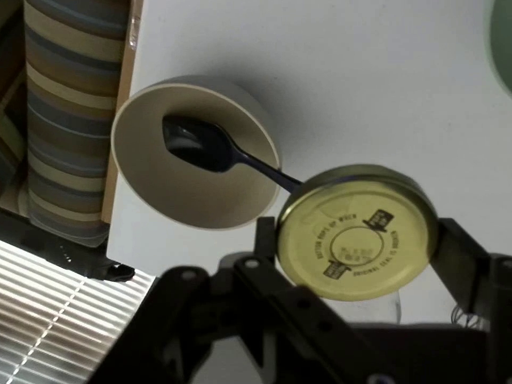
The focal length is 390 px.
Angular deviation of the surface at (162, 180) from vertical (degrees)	24
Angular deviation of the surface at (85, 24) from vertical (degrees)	75
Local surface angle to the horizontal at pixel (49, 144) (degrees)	8
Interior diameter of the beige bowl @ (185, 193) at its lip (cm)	13.7
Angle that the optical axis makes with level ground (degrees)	51
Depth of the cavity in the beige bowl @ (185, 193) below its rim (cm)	5.9
